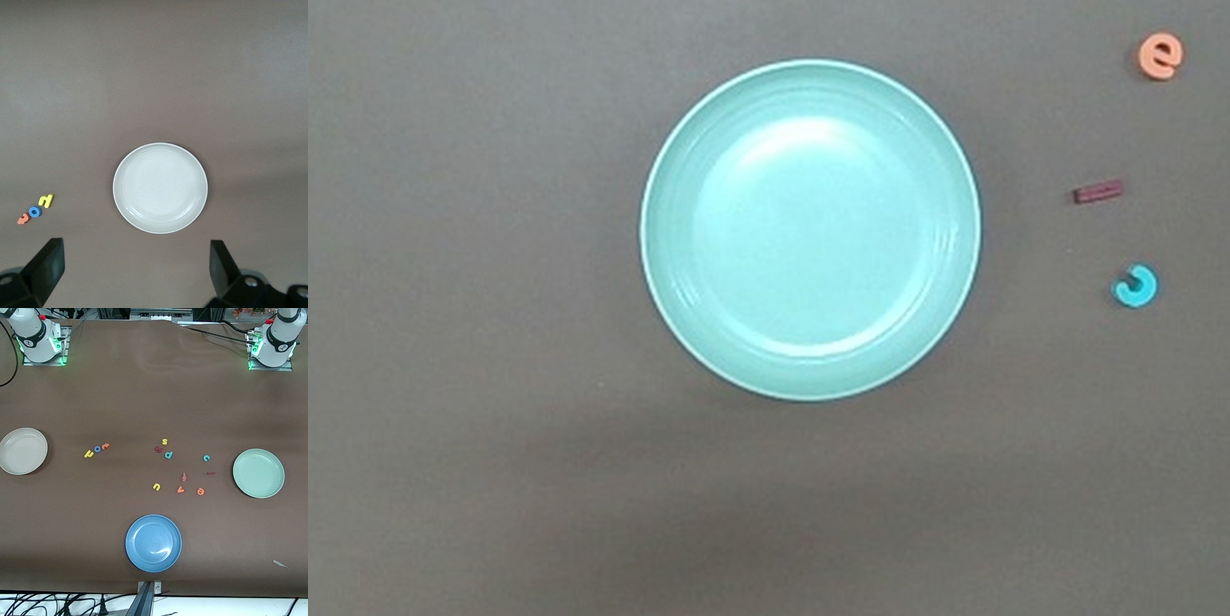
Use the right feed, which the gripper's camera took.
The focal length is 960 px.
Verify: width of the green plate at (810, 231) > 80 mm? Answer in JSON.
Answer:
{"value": true}
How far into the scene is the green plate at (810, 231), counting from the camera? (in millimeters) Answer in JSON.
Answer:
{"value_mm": 577}
